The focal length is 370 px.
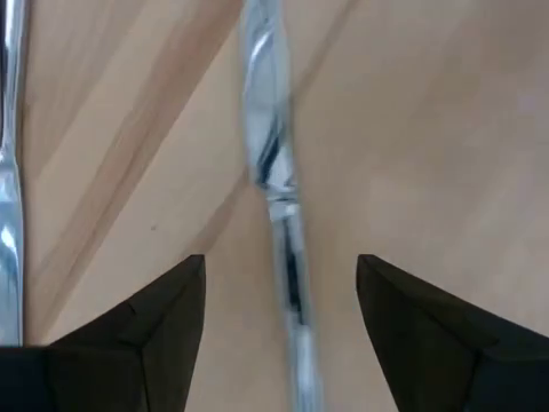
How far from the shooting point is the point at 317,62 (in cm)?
18.6

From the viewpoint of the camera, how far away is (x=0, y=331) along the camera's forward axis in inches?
6.77

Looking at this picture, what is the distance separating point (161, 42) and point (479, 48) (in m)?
0.158

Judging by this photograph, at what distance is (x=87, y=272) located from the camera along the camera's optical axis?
0.176 metres

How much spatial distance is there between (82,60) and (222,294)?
0.467 feet

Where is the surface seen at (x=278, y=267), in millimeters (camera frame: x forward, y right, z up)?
(176, 1, -29)

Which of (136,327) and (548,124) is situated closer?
(136,327)

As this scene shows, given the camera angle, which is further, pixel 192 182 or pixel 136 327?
pixel 192 182

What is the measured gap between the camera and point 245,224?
0.584 ft

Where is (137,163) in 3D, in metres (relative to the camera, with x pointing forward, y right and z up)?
(0.181, -0.069, 0.022)

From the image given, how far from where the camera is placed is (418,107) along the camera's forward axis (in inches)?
7.24

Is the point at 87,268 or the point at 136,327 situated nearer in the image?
the point at 136,327

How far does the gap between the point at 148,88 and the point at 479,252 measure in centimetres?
17.9

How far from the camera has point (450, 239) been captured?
0.177 m

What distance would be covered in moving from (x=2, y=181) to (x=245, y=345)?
0.487 ft

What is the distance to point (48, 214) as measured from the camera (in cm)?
17.9

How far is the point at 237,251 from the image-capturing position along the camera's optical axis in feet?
0.580

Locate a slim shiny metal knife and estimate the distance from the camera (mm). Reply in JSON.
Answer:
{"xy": [276, 218], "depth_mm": 178}
